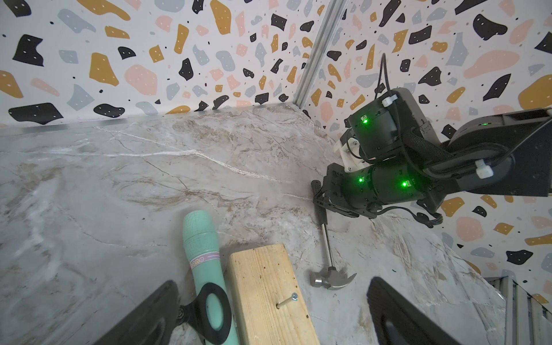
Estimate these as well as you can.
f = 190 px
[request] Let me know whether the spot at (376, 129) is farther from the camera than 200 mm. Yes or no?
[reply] yes
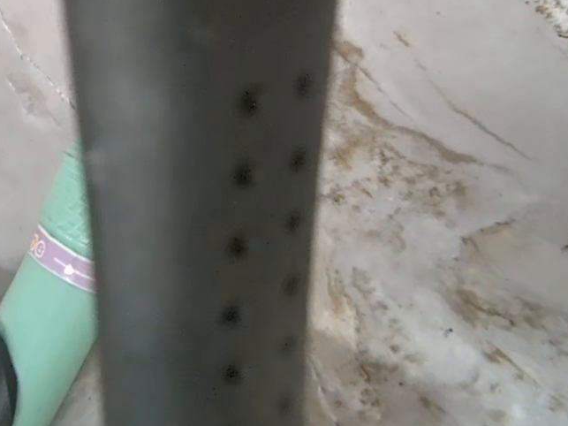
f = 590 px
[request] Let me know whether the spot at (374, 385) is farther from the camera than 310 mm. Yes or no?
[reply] no
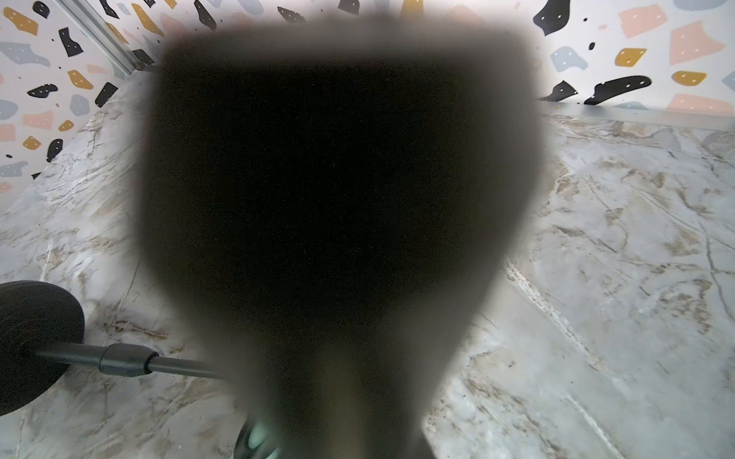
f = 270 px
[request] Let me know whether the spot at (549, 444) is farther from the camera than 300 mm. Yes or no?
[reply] no
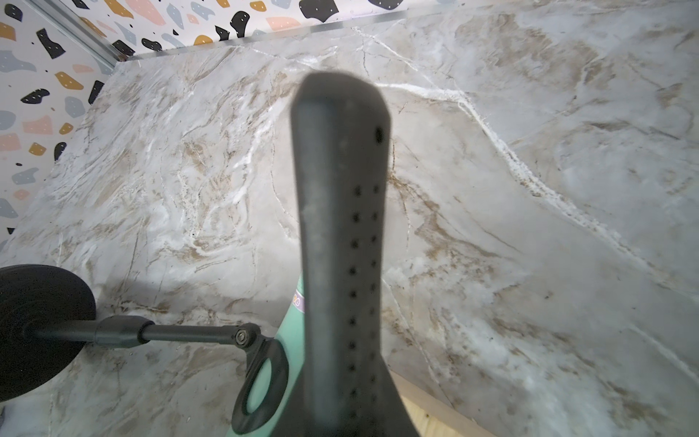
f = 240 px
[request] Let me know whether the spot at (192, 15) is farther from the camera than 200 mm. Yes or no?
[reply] yes
